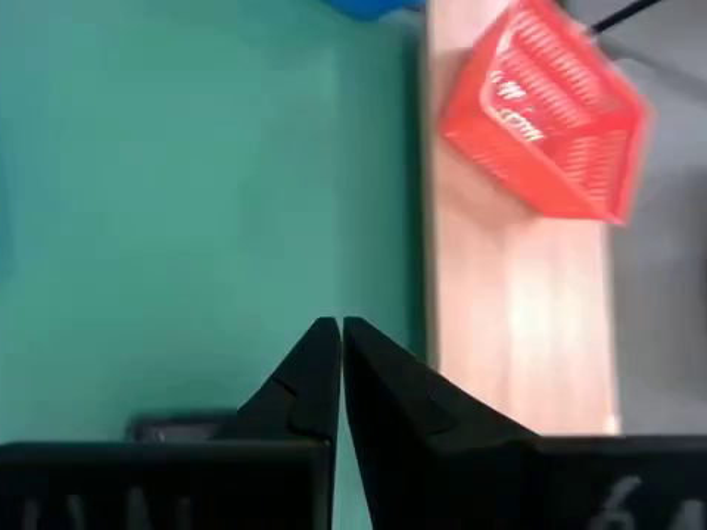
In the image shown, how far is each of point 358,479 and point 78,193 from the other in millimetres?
265

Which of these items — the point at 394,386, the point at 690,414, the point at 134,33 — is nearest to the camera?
the point at 394,386

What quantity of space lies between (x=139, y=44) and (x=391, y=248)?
0.727 ft

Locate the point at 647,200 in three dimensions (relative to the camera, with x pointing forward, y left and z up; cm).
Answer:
(203.6, -115.8, 25.5)

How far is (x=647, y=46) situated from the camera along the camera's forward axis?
86.87 inches

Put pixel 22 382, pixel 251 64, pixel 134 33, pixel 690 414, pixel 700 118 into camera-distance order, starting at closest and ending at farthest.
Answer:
pixel 22 382 → pixel 134 33 → pixel 251 64 → pixel 690 414 → pixel 700 118

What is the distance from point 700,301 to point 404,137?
7.449 ft

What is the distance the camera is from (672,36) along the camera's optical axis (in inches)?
91.73

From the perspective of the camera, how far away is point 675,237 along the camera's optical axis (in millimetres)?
2118

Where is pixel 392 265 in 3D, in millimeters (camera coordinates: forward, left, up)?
(376, -29, 0)

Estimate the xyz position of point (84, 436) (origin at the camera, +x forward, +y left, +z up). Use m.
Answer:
(0.253, 0.148, -0.095)

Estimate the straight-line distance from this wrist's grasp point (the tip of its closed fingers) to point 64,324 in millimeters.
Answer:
213

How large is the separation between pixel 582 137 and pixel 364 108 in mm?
196

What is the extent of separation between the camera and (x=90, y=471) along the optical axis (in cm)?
3.4

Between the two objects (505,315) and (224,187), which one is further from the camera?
(505,315)

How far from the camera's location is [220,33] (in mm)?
317

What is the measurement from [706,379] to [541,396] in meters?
2.202

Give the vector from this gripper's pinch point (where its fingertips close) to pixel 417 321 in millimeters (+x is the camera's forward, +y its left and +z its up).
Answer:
(274, -49, -26)

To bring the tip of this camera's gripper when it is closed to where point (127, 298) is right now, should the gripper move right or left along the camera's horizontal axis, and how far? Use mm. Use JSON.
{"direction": "left", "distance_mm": 131}

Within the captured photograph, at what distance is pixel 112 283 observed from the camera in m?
0.267

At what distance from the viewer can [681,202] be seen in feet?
7.116

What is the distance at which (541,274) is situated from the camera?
0.401m

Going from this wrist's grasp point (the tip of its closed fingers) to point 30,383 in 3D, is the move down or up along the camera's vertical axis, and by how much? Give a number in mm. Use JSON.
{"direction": "down", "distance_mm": 45}

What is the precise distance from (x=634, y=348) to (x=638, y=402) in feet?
0.640

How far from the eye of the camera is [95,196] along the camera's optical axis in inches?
10.46

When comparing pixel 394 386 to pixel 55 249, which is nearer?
pixel 394 386

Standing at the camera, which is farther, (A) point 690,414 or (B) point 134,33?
(A) point 690,414
